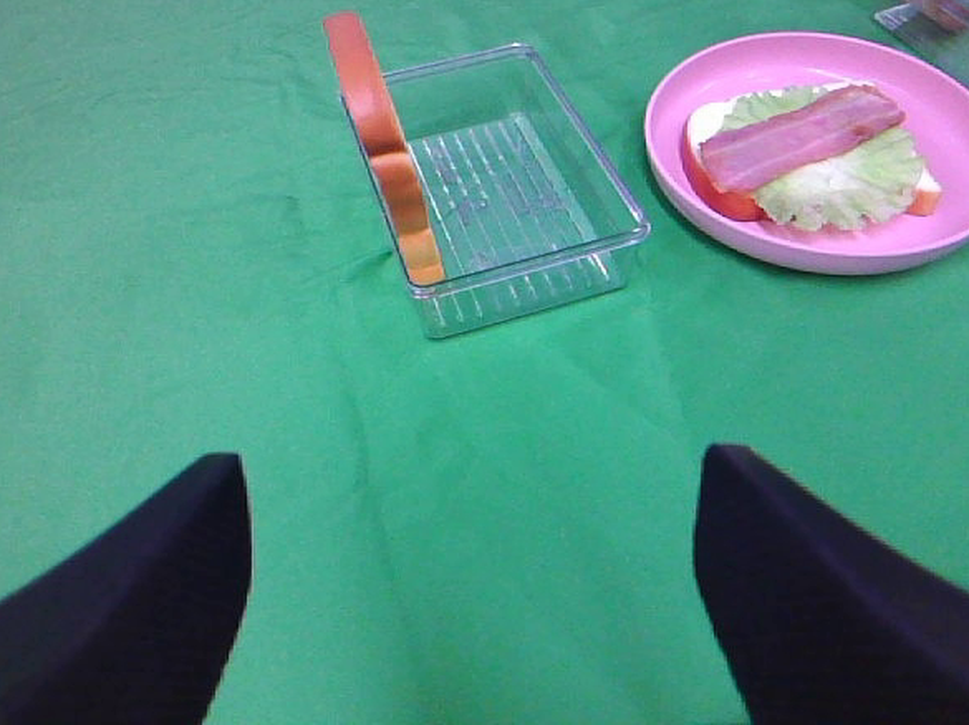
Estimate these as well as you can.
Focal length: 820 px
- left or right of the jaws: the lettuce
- From what I can see, right.
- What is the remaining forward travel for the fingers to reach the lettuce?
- 35.9 cm.
